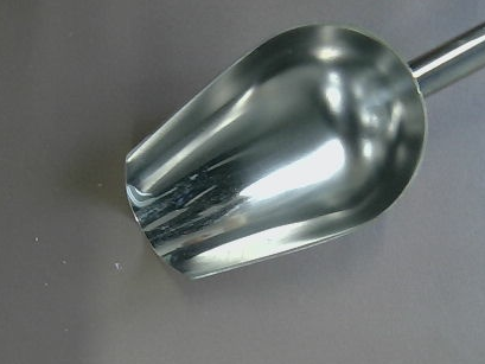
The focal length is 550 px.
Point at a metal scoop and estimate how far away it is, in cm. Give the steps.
Pixel: (281, 170)
Edge pixels: (314, 25), (414, 170)
Apparent span = sqrt((414 - 314)^2 + (170 - 25)^2) = 176 px
Physical span ≈ 8.3 cm
Depth = focal length * physical span / apparent span = 550 * 8.3 / 176 = 25.9 cm
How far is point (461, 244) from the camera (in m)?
0.303
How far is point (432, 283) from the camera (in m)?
0.303
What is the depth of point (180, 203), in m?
0.276
